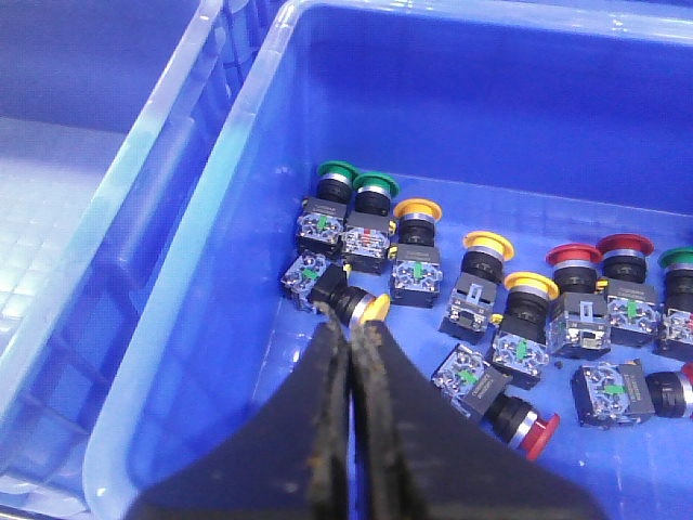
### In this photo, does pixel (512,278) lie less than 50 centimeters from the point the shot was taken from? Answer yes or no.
yes

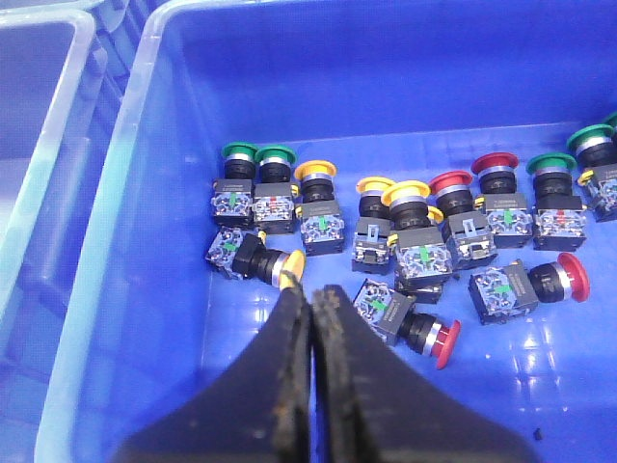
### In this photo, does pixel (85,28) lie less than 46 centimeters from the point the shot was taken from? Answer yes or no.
yes

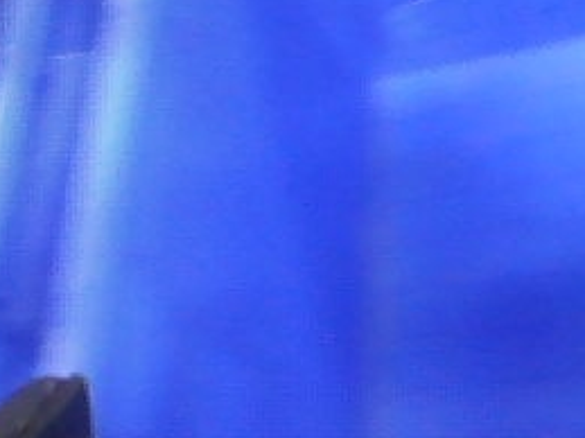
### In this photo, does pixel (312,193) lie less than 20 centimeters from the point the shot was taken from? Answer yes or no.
no

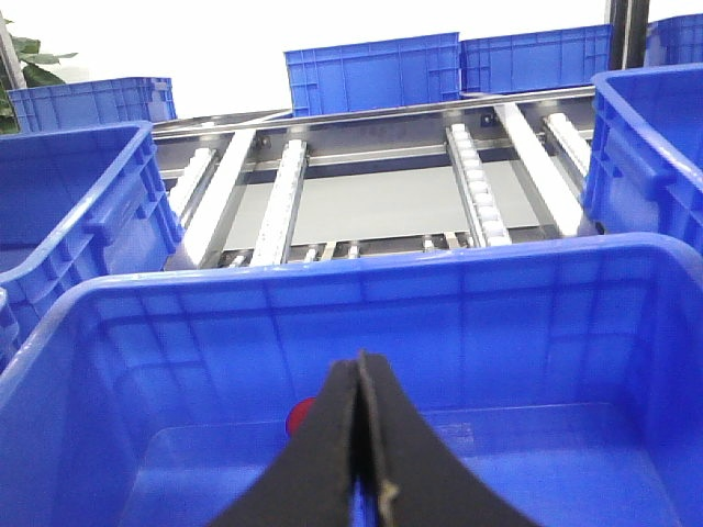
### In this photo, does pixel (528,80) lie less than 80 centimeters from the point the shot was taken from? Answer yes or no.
no

